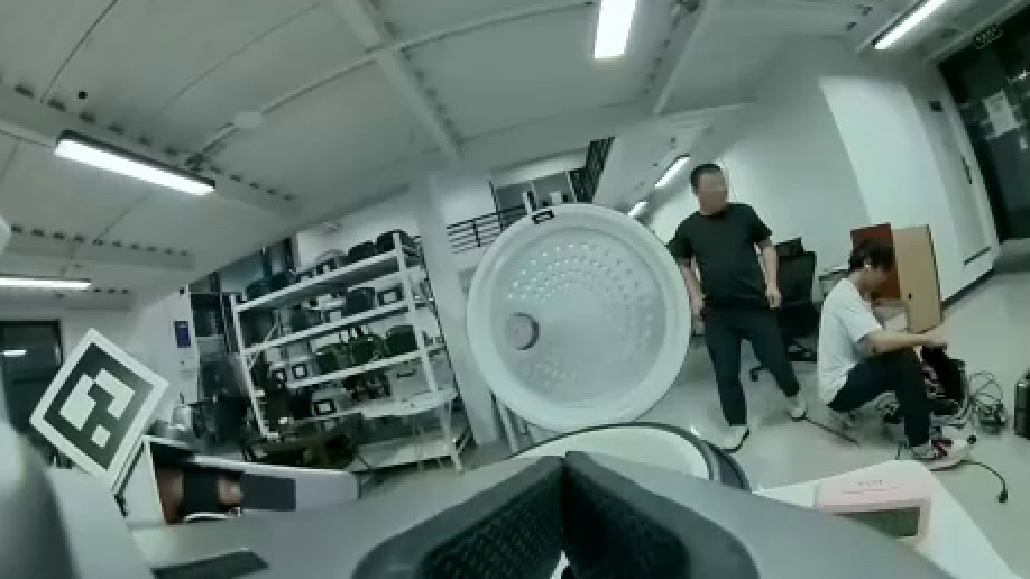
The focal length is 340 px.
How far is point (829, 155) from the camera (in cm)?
250.0
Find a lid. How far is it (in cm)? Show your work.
Position in the image: (577, 310)
Edge pixels: (467, 338), (685, 294)
Size in pixels = √((685 - 467)² + (338 - 294)²) = 222 px
Real size ≈ 26.7 cm
Depth = focal length × real size / size in pixels = 340 × 26.7 / 222 = 40.9 cm
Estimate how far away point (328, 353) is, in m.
2.69
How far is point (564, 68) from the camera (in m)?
2.47
